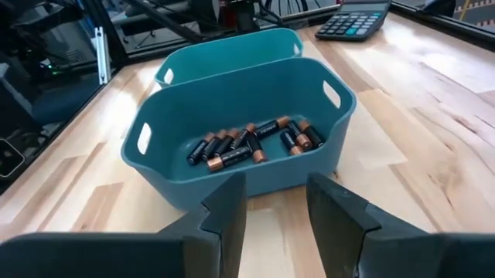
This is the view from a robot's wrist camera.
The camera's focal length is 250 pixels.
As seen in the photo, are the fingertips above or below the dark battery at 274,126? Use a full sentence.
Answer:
The fingertips appear below the dark battery at 274,126 in the photo.
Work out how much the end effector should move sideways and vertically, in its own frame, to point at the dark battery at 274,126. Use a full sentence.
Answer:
To center the dark battery at 274,126 on the tool axis, the gripper moves 18 mm to the right and 36 mm down.
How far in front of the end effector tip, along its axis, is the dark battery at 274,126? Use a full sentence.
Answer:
Projected onto the approach axis, the distance from the fingertips to the dark battery at 274,126 comes to 204 mm.
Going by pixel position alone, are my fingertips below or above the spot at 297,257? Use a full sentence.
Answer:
The fingertips appear above the spot at 297,257 in the image.
